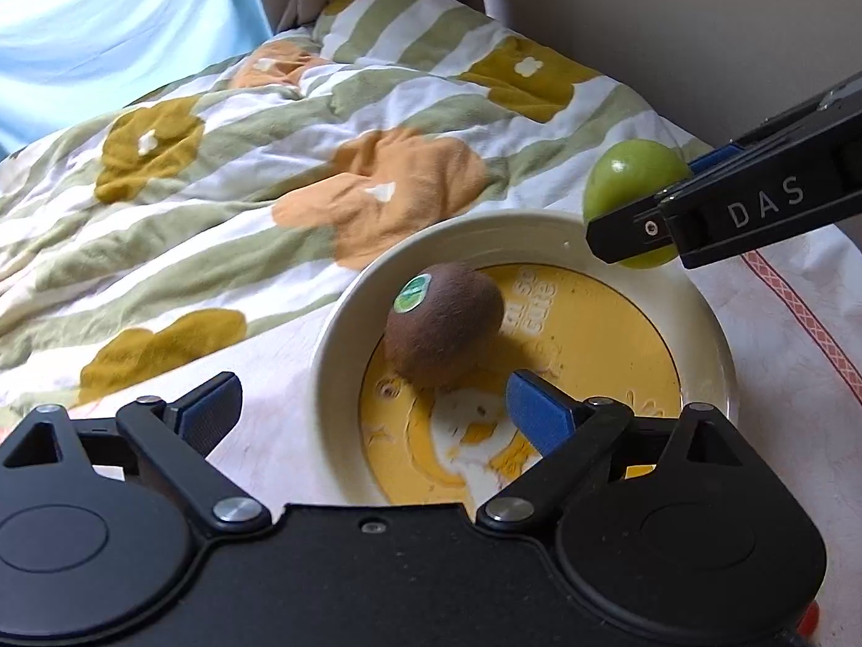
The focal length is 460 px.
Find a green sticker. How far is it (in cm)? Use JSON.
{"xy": [410, 296], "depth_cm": 21.4}
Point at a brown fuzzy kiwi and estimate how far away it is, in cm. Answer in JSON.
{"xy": [437, 341], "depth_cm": 20.2}
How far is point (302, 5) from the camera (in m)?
0.99
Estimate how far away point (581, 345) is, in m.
0.22
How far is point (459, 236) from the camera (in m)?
0.25
